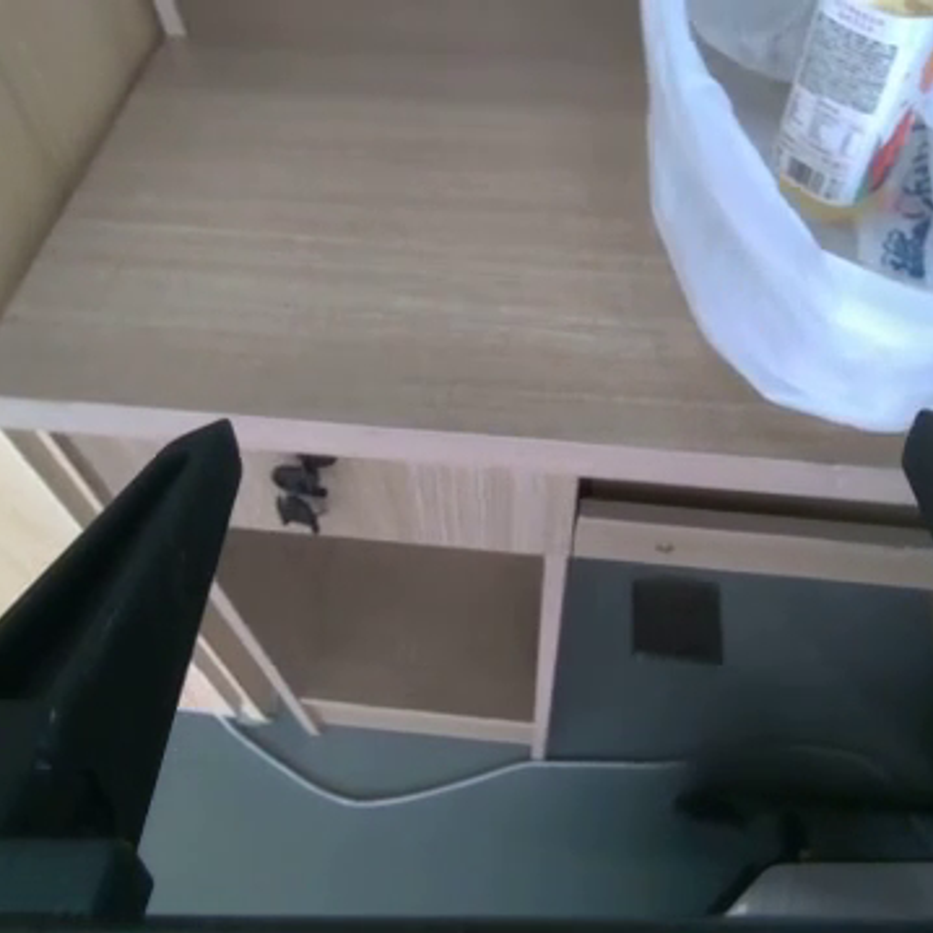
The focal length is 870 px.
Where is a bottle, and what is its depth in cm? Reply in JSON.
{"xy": [879, 40], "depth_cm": 40.8}
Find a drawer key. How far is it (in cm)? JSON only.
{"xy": [300, 502], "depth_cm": 48.7}
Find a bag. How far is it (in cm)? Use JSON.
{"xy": [861, 320], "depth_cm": 34.6}
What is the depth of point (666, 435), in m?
0.42
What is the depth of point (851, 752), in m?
1.05
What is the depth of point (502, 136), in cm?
54.6
